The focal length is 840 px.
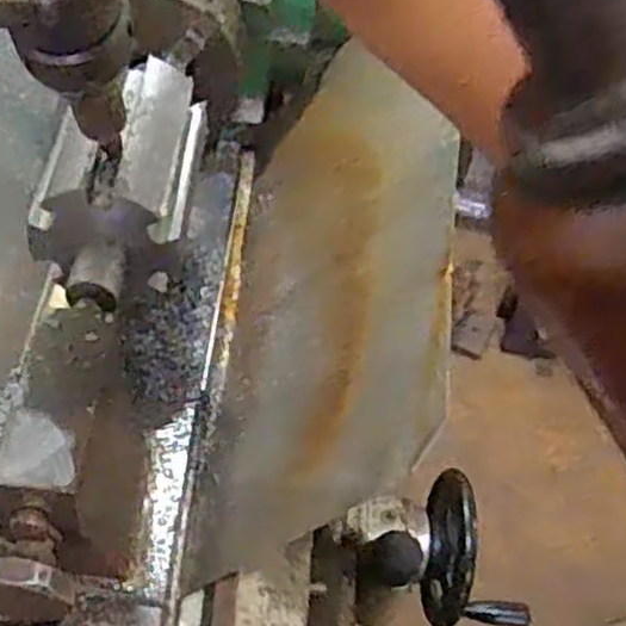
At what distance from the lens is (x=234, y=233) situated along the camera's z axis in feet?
2.833

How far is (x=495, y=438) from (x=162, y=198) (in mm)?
1437

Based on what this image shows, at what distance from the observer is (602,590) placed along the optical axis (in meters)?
1.843

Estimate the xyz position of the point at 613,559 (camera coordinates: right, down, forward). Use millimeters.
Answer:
(648, 544, 1843)

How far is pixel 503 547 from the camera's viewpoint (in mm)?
1897

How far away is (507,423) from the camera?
6.226 ft

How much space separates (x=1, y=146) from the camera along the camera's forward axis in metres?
0.839

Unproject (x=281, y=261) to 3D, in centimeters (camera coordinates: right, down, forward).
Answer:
(-3.0, -4.3, 77.0)

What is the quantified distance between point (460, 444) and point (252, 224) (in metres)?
1.183

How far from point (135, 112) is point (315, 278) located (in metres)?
0.191

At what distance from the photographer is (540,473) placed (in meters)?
1.889

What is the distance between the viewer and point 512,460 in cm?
190.3

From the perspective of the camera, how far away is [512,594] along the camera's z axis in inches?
74.21

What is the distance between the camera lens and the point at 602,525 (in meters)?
1.853

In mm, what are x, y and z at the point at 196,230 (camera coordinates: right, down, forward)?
(-117, -78, 828)
